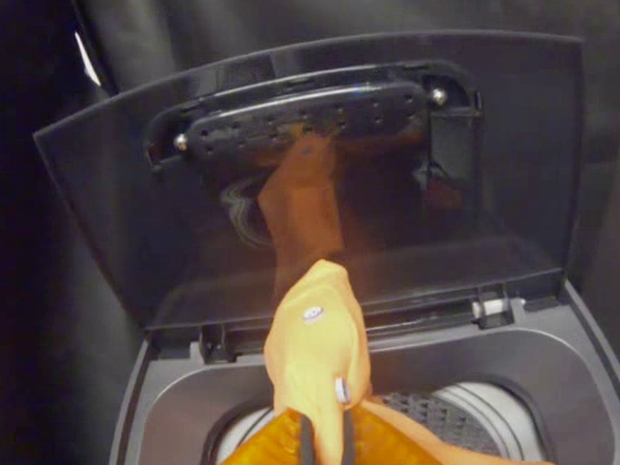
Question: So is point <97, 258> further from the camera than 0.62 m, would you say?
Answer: no

